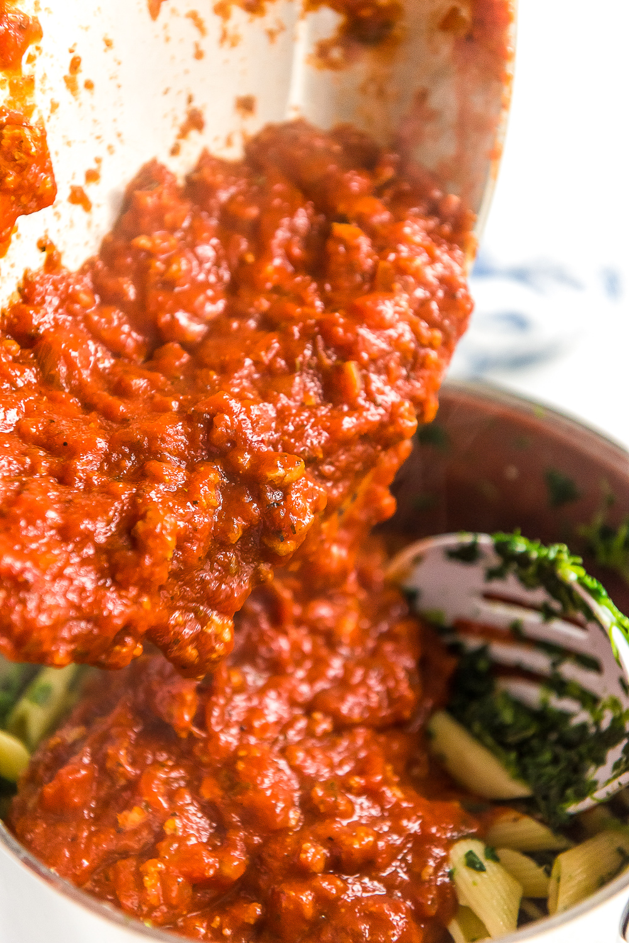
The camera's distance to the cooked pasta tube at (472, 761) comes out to 17.3 inches.
